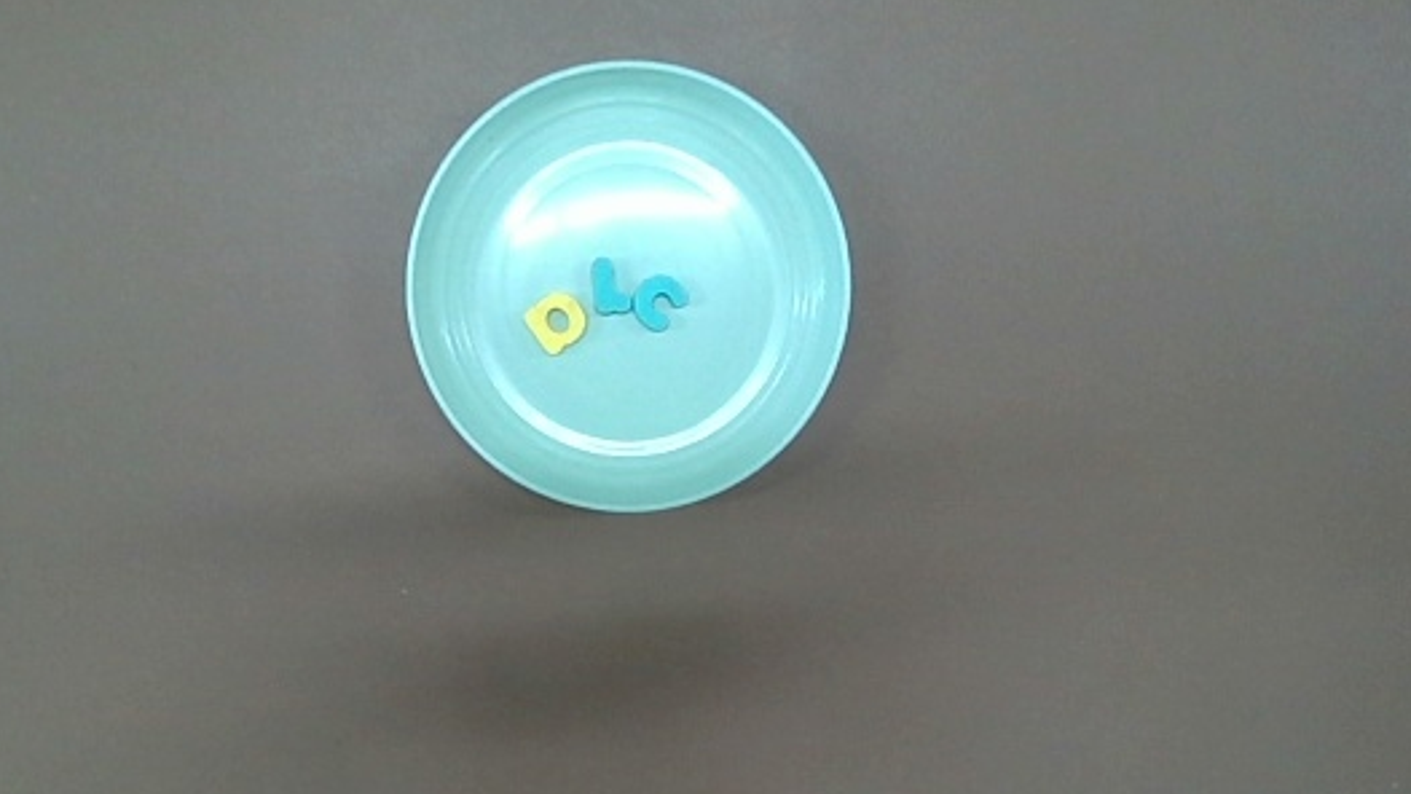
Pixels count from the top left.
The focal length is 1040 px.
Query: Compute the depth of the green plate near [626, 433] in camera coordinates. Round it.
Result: 49 cm
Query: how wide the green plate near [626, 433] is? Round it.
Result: 20 cm
